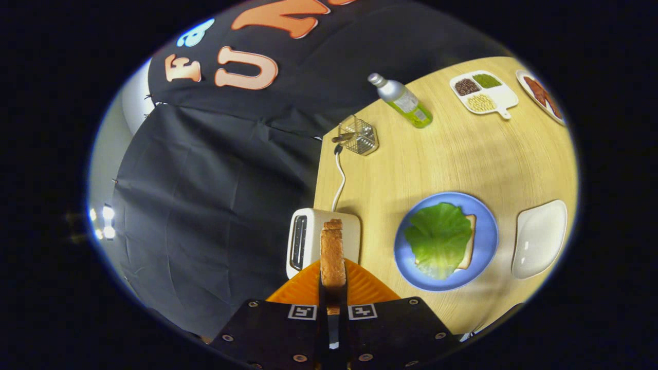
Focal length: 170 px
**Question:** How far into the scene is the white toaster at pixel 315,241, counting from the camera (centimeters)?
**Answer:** 33.7 centimeters

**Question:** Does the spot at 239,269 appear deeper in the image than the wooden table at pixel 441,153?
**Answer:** yep

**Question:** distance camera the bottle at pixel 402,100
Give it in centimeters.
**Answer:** 26.8 centimeters

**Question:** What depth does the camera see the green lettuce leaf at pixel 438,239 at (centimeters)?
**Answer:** 24.1 centimeters

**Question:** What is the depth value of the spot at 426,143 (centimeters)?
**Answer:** 34.0 centimeters

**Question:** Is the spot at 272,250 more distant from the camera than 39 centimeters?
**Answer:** yep

